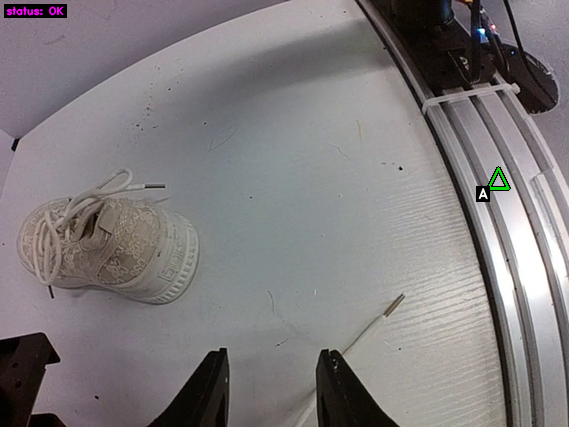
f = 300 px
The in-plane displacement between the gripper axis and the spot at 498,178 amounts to 161 mm right and 29 mm up.
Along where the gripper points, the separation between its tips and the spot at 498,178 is 110 mm.
